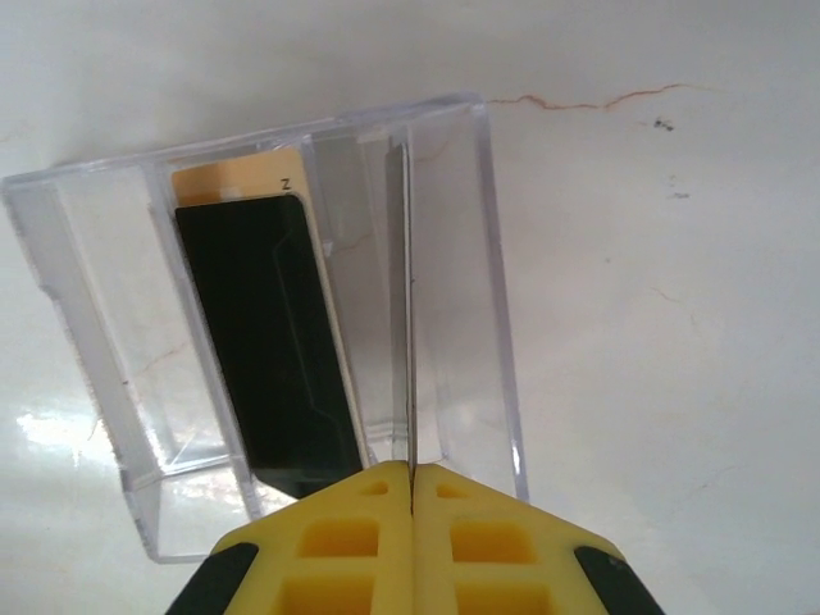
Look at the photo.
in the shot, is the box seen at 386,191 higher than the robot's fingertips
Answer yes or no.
yes
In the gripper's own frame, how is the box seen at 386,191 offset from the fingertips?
0.9cm to the left / 3.5cm up / 8.4cm forward
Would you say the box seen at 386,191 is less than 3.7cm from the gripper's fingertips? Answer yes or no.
no
